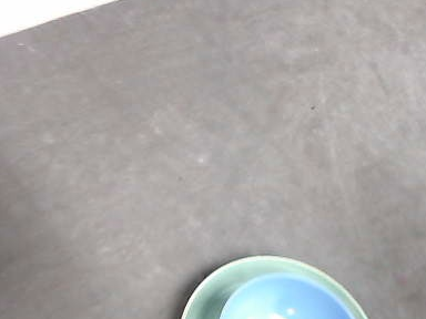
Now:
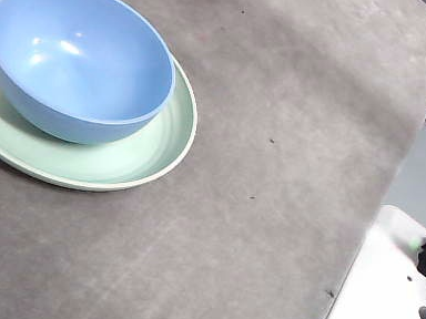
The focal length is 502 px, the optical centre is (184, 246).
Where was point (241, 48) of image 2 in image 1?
out of view
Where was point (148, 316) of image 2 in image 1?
out of view
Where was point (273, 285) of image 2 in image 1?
out of view
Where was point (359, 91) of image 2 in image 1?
out of view
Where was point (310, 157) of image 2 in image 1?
out of view
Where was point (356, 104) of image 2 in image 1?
out of view
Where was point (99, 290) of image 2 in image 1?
out of view
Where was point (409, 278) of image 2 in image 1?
out of view
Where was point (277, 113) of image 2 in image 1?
out of view
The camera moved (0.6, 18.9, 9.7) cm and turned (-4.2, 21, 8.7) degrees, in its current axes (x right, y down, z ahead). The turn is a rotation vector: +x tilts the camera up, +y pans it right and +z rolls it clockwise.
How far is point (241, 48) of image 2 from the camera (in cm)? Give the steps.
Match in image 1: out of view, so can't triangulate
Estimated depth: about 54.2 cm
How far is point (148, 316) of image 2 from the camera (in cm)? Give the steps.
Match in image 1: out of view, so can't triangulate
Estimated depth: about 34.8 cm
